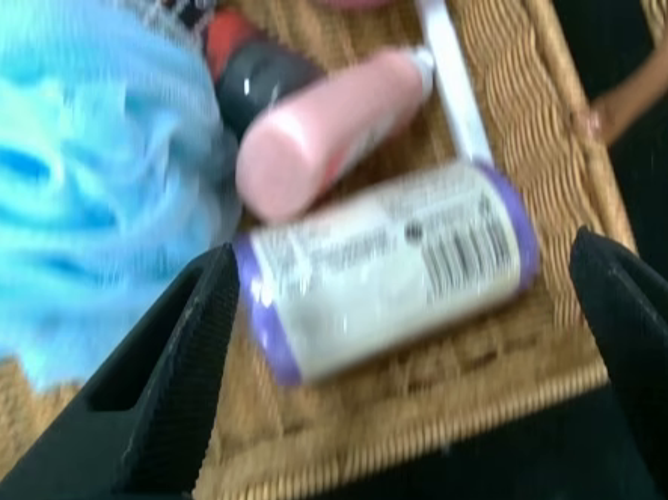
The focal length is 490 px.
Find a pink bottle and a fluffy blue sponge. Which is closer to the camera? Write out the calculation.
Pink bottle: at (330, 128), depth ~ 18.3 cm
Fluffy blue sponge: at (27, 211), depth ~ 12.6 cm
Depths: 12.6 < 18.3
Closer to the camera: fluffy blue sponge
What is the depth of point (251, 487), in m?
0.185
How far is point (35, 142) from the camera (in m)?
0.123
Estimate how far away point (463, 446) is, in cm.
24.7
